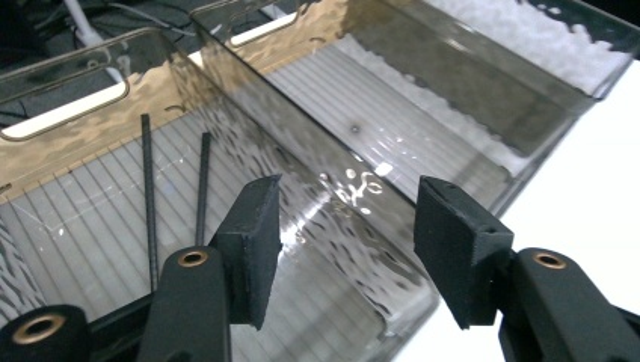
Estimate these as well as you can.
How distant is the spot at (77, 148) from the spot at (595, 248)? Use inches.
16.6 inches

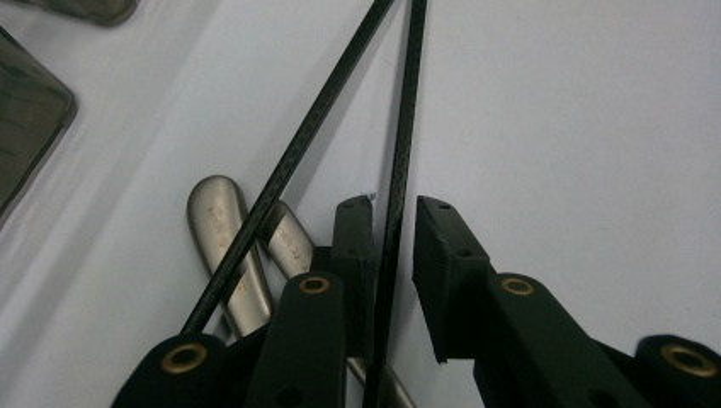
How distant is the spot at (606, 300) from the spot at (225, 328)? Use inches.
4.7 inches

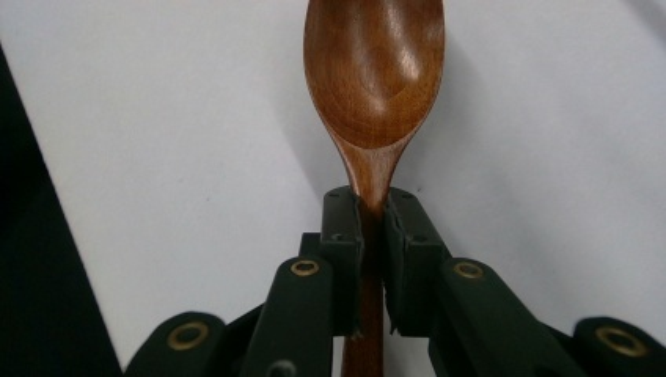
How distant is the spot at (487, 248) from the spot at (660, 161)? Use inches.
2.6 inches

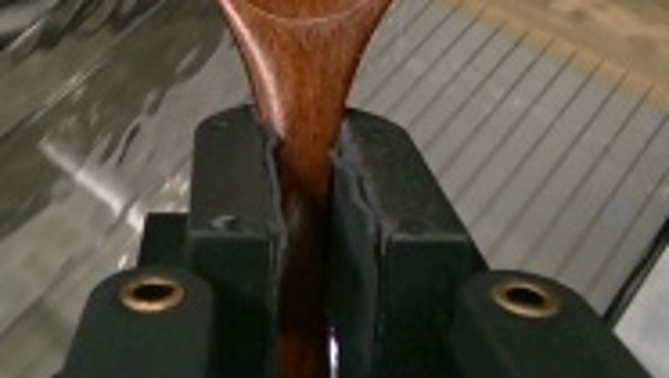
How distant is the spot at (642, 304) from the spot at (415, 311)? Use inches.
8.2 inches

